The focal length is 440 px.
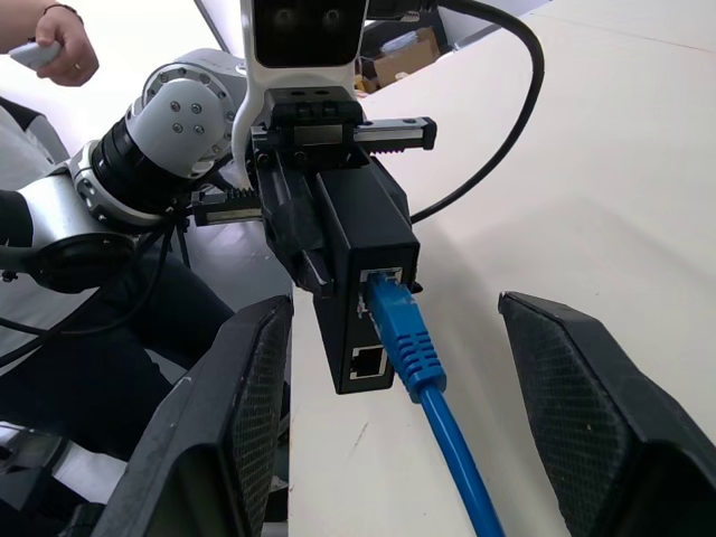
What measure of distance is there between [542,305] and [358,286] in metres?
0.048

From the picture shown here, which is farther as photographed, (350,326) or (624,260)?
(624,260)

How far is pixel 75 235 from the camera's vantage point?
0.263m

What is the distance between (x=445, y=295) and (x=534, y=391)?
0.621ft

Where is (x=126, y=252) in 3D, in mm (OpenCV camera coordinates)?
(-150, -10, 291)

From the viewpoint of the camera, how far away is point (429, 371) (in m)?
0.090

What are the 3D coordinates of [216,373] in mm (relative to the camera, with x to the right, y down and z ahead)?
(-21, 16, 69)

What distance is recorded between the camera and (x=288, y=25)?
15.4 cm

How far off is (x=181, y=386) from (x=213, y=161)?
221mm

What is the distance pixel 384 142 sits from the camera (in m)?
0.172

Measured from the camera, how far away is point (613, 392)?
0.063 metres

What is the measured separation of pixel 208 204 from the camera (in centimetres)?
18.1

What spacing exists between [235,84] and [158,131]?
0.165 ft

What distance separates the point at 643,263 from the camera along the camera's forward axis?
229 mm

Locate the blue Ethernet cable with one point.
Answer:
[399,331]

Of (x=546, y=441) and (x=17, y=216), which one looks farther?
(x=17, y=216)

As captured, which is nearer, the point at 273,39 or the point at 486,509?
the point at 486,509

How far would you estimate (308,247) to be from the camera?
0.417 feet
